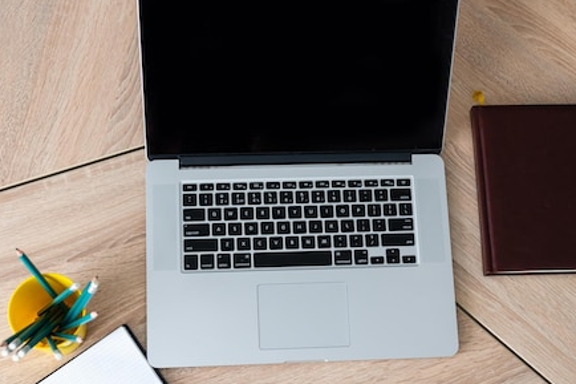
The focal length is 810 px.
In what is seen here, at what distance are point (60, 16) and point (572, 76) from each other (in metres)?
0.75

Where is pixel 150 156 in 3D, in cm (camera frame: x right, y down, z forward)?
(-19, -5, 112)

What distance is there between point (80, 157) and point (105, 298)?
0.20 metres

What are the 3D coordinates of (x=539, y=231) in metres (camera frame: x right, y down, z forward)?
(0.35, 0.06, 1.10)

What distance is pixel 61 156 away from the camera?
1154 millimetres

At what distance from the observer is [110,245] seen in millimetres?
1126

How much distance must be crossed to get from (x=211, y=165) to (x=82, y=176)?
18 centimetres

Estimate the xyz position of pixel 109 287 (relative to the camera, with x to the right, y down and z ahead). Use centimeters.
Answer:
(-24, 13, 111)

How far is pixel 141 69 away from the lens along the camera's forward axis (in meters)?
1.09

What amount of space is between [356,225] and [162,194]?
0.88 feet

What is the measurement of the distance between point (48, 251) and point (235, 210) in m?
0.26

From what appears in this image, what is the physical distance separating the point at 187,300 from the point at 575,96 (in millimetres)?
632

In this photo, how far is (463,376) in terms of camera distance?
1.09 metres

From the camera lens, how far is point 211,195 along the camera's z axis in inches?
44.0

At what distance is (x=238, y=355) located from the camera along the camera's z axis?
108 centimetres

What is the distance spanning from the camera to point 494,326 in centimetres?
110

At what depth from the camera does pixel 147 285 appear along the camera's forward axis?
43.2 inches

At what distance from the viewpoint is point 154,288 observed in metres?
1.10
